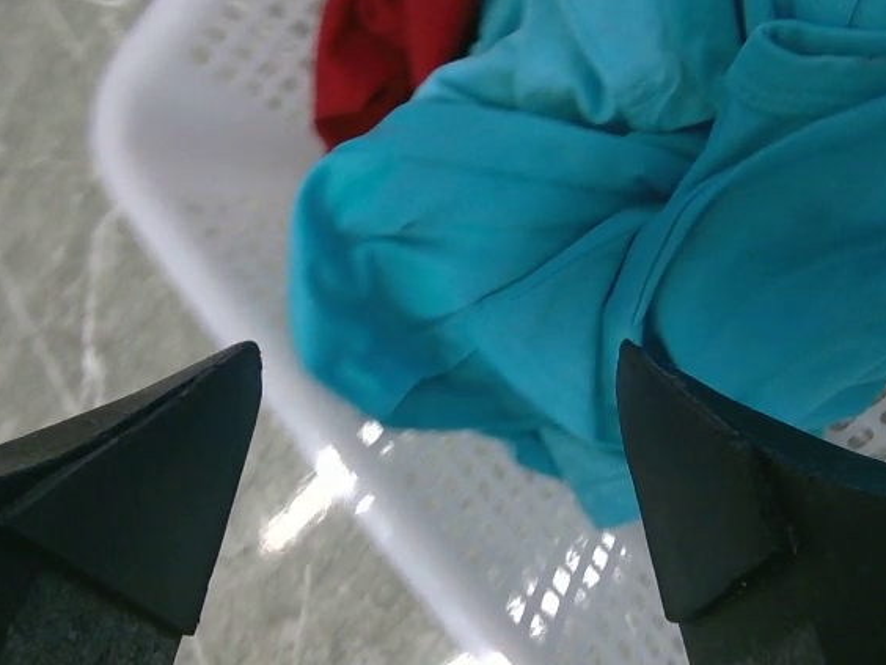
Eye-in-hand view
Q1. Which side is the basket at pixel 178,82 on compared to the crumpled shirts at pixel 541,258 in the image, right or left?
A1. Left

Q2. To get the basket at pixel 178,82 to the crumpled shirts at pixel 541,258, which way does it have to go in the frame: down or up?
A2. Down

